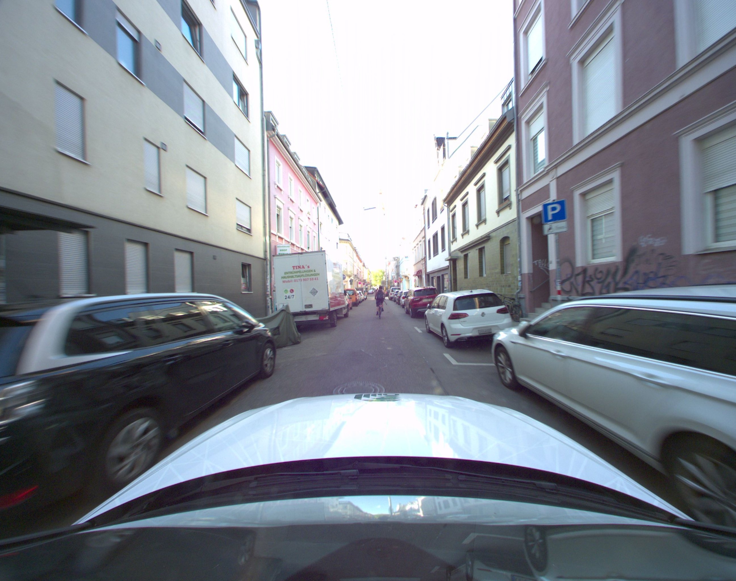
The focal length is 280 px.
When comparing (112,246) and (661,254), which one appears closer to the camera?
(661,254)

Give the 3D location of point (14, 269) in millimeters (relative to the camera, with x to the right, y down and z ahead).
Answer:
(-6160, -333, 4736)

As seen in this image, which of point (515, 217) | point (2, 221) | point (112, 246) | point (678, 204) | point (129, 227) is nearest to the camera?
point (2, 221)

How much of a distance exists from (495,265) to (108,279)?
543 inches

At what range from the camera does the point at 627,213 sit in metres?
6.15

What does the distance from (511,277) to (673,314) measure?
33.9 ft

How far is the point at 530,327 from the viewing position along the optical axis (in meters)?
3.67

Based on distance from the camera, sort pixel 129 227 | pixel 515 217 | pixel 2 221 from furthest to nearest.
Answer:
pixel 515 217 > pixel 129 227 > pixel 2 221

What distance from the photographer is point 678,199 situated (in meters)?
5.08

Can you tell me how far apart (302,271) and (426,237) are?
909 inches

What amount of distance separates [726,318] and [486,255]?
13.3m

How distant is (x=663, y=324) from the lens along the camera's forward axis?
204 centimetres

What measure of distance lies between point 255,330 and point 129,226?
17.0ft

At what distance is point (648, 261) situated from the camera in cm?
568

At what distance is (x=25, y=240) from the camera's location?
16.0 ft

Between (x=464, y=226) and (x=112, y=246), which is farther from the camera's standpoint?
(x=464, y=226)

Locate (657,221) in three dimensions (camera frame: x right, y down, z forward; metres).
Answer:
(5.64, -1.32, 5.47)

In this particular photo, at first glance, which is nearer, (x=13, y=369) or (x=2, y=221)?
(x=13, y=369)

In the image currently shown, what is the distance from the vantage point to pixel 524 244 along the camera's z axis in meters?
10.6

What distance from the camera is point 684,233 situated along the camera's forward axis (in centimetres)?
501

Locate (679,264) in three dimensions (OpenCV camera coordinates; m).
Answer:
(5.68, -0.44, 5.11)

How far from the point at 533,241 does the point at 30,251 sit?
13.5 m

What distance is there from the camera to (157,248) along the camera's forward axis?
7.80m
